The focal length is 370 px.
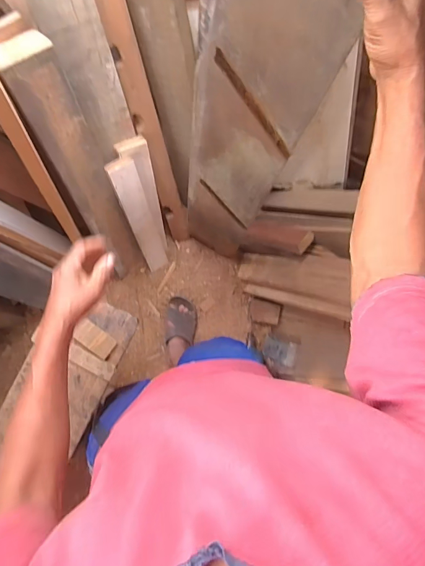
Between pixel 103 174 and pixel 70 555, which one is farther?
pixel 103 174

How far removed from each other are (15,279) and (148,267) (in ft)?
1.50

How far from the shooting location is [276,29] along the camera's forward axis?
449mm

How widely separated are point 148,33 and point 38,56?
262mm

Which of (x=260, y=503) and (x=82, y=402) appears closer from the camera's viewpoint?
(x=260, y=503)

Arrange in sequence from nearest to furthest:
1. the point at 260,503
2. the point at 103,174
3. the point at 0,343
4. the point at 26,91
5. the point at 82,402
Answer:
the point at 260,503, the point at 26,91, the point at 82,402, the point at 103,174, the point at 0,343

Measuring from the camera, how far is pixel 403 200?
0.40m

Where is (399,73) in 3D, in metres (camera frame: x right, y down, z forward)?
(0.190, -0.214, 0.381)

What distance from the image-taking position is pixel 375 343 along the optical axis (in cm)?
34.0

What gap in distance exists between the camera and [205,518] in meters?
0.26

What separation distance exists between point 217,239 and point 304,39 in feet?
2.75

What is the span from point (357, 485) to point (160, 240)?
106.6 cm

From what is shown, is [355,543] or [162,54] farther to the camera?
[162,54]

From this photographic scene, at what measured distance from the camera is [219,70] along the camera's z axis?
54.8 centimetres

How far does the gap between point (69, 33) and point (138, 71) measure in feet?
0.56

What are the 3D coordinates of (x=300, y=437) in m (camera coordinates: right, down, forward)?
(0.066, 0.117, 0.291)

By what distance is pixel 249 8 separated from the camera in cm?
43.6

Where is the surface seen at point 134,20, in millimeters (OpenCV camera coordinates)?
(-169, -565, 772)

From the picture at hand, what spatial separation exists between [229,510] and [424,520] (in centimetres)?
11.3

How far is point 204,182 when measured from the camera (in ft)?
2.99

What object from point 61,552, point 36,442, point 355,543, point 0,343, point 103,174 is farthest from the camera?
point 0,343

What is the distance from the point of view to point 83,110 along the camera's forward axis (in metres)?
0.84

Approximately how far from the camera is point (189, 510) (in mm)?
267
